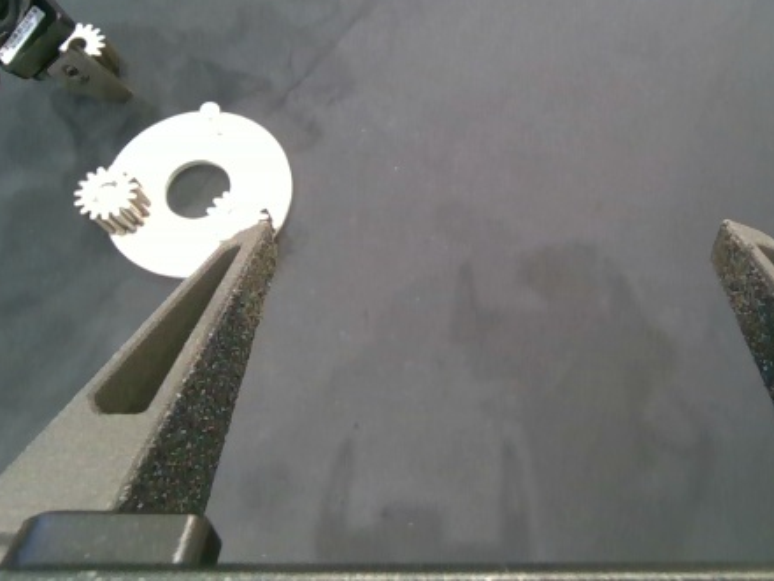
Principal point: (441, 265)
- Give me the signed offset of the gear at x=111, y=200 from the camera along each of the axes x right, y up, z backward, in centimetres.
= [-23.4, 4.6, -40.2]
- quick one: x, y, z of the white disc from the camera in centimetres? axes x right, y up, z backward.
= [-18.1, 10.0, -43.7]
